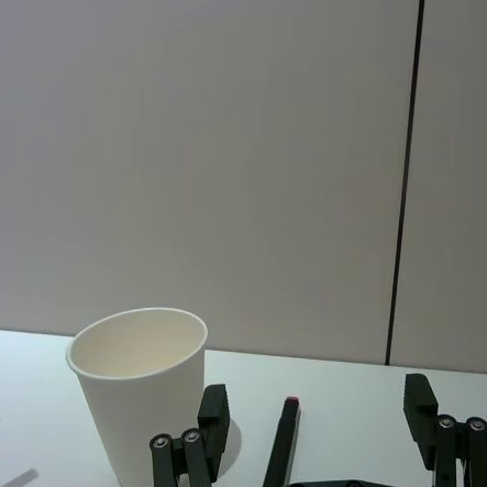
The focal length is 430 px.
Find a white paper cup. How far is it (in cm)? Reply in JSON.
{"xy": [136, 362], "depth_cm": 33.5}
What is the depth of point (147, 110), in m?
0.393
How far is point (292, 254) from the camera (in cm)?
42.8
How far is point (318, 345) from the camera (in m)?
0.464
